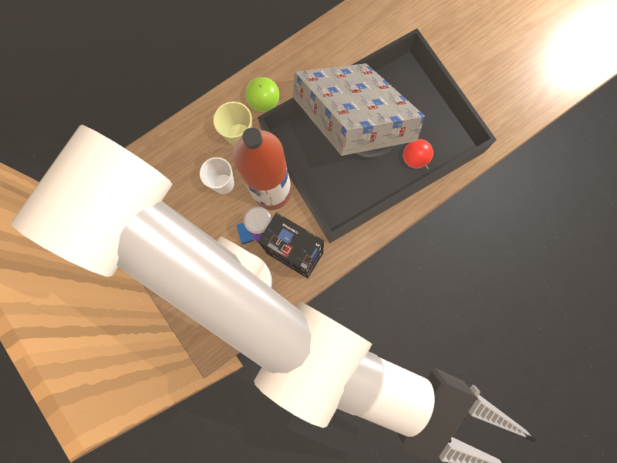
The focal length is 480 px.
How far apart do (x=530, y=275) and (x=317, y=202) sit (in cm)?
105.4

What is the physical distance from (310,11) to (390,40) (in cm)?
41.9

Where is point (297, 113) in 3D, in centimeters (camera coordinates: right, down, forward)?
(-2.5, -26.6, 108.0)

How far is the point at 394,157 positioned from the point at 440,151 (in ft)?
0.34

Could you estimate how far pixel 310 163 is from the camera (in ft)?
3.48

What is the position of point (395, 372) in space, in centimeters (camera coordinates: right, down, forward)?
(10.0, 16.2, 54.8)

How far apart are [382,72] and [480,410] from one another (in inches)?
30.86

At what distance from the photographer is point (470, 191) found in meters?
1.78

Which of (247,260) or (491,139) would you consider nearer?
(247,260)

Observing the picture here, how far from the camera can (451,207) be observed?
1.77 m

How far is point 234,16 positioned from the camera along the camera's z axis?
1.23 metres

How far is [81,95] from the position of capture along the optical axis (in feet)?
3.69

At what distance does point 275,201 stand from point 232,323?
0.53 metres

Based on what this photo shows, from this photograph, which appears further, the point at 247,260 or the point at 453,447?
the point at 247,260

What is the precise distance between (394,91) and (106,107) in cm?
73.8

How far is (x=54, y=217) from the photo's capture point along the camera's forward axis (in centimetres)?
38.9

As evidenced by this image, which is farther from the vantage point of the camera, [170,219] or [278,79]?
[278,79]

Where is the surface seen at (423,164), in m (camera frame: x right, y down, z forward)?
(0.245, -0.142, 1.012)

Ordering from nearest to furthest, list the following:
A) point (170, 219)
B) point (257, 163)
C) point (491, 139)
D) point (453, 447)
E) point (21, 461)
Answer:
point (170, 219) → point (453, 447) → point (257, 163) → point (491, 139) → point (21, 461)

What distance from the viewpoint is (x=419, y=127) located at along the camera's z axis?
35.56 inches

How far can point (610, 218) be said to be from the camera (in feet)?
5.74

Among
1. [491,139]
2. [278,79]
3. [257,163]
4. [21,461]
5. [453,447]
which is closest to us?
[453,447]

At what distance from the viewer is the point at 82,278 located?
88.4 centimetres
